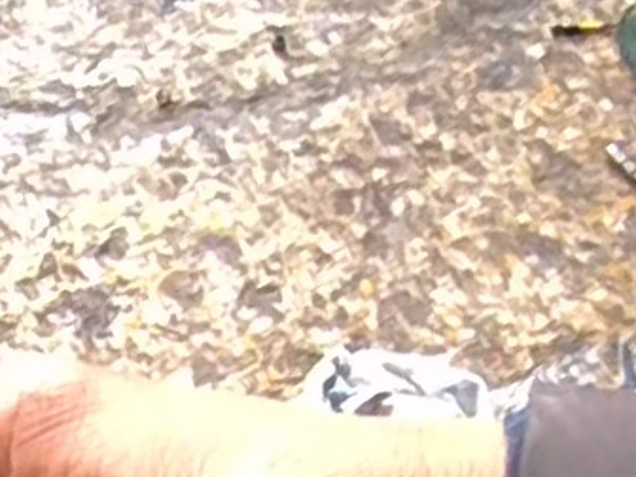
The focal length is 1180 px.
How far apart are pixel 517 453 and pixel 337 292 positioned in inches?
21.03

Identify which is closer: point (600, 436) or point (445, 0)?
point (600, 436)

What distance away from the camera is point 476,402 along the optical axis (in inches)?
27.07

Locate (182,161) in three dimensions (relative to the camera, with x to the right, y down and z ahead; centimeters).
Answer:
(-9.4, -5.3, 81.0)

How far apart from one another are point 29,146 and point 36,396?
23.93 inches

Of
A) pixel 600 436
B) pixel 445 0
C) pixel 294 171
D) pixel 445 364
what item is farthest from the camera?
pixel 445 0

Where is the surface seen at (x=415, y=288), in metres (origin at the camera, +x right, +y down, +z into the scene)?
(0.063, 0.032, 0.770)

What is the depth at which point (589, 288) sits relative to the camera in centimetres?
78.1

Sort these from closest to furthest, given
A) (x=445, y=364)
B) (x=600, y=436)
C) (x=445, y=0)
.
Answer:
(x=600, y=436)
(x=445, y=364)
(x=445, y=0)

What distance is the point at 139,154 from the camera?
81.2 cm

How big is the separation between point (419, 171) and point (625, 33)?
7.81 inches

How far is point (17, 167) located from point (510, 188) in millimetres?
339

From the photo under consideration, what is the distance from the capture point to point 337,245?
2.570 ft

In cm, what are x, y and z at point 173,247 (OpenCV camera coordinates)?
(-9.5, 0.6, 77.0)

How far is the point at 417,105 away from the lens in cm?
85.7

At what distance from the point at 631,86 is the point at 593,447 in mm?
688

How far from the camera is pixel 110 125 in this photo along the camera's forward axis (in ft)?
2.700

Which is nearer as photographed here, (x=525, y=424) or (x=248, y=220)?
(x=525, y=424)

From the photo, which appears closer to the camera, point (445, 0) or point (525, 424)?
point (525, 424)

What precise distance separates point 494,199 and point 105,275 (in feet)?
0.886

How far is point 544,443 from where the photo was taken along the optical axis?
0.756ft

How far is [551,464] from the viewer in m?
0.227

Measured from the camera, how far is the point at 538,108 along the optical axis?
862 mm
